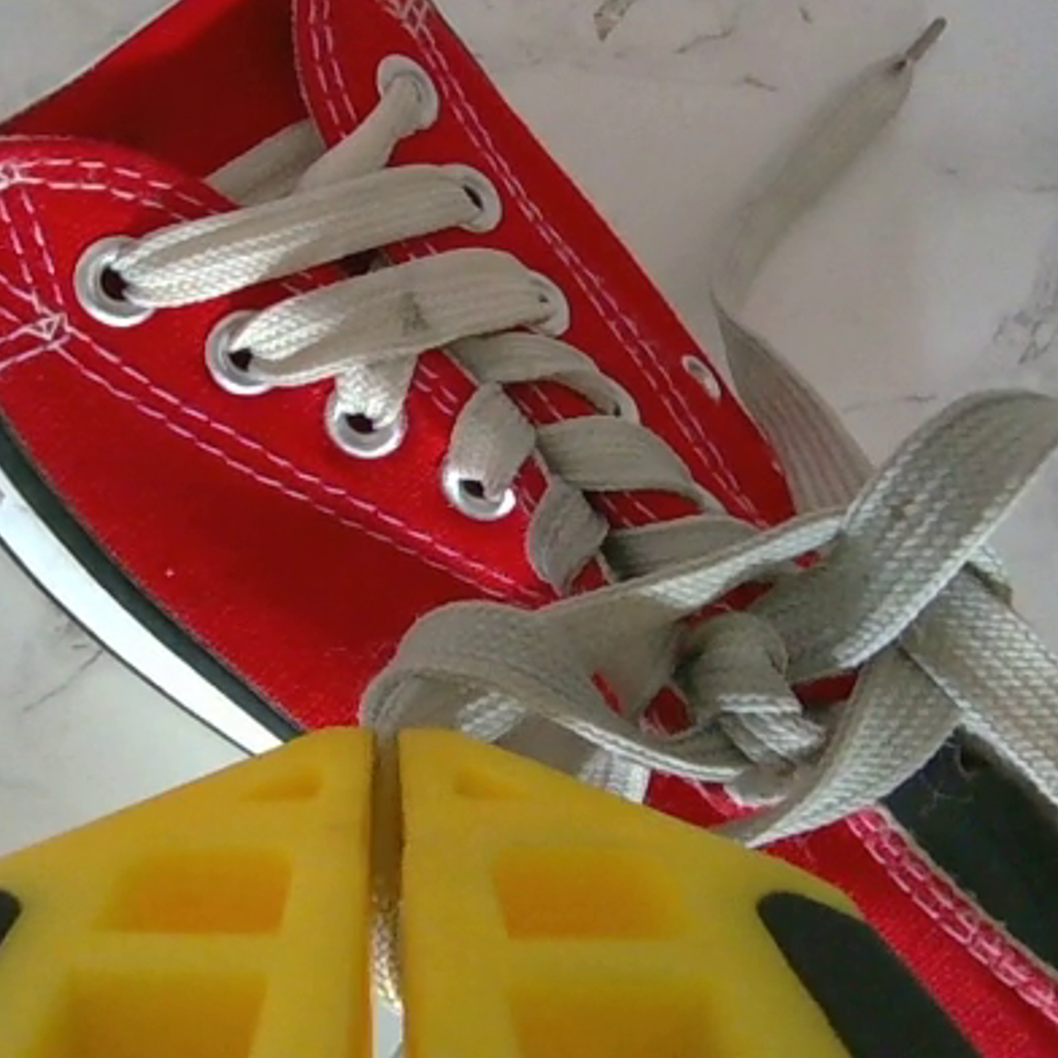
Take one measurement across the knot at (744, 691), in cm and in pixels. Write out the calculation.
Actual size: about 1.7 cm
Opposite edges: (710, 618), (786, 782)
Size in the image = sqrt((786 - 710)^2 + (782 - 618)^2) = 181 px
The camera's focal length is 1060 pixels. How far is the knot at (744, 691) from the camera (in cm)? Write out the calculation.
Depth = focal length * actual size / size in the image = 1060 * 1.7 / 181 = 10.0 cm
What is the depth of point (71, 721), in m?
0.141
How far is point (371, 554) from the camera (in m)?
0.127
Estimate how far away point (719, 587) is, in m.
0.102
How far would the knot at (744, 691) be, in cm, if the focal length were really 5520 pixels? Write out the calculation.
Depth = focal length * actual size / size in the image = 5520 * 1.7 / 181 = 51.8 cm
